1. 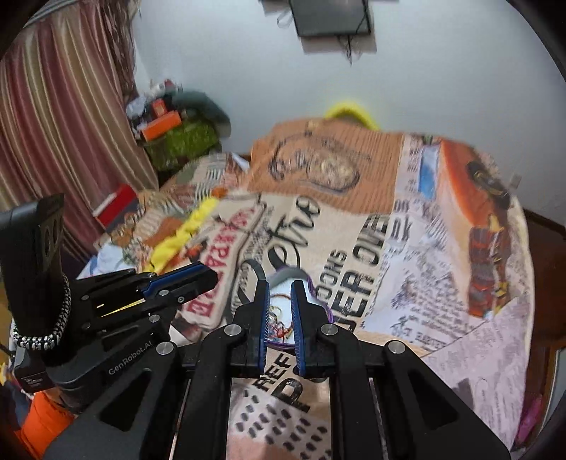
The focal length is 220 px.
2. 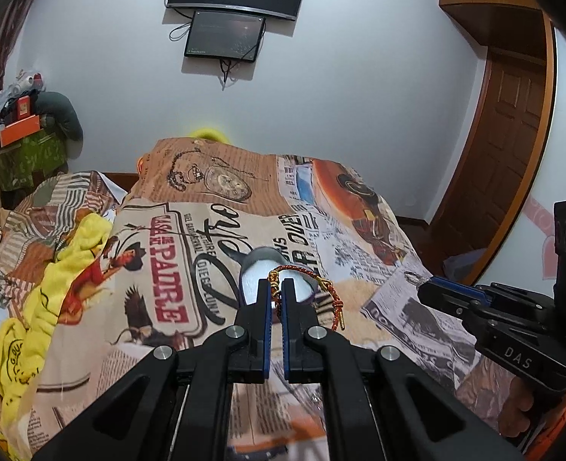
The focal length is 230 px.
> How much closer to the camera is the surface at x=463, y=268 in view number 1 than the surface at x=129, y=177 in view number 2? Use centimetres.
46.6
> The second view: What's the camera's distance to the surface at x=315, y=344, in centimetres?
7.5
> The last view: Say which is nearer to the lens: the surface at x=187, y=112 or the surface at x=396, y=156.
surface at x=187, y=112
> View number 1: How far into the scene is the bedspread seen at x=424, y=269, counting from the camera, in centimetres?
24.9
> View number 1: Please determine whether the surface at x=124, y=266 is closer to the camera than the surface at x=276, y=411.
no
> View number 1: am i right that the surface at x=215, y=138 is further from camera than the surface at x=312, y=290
yes
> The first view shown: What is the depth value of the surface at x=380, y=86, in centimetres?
88.8
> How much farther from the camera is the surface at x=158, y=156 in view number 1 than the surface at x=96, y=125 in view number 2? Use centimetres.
43.4
